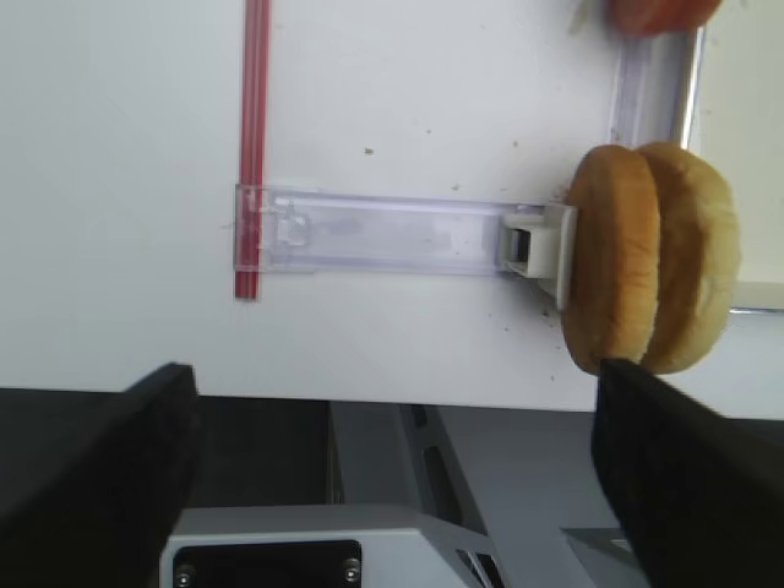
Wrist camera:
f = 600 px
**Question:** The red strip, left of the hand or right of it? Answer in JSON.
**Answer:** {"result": "left"}

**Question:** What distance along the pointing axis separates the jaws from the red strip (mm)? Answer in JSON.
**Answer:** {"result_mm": 158}

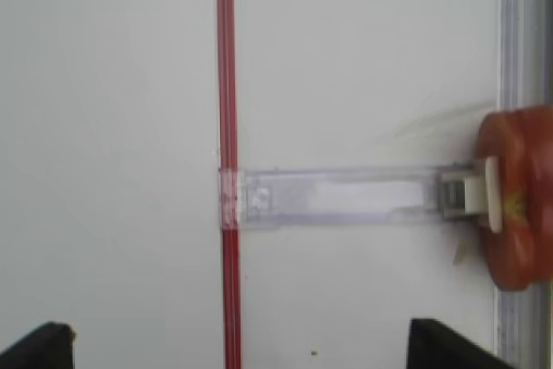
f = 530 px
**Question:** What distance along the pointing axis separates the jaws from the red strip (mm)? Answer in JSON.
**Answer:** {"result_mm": 247}

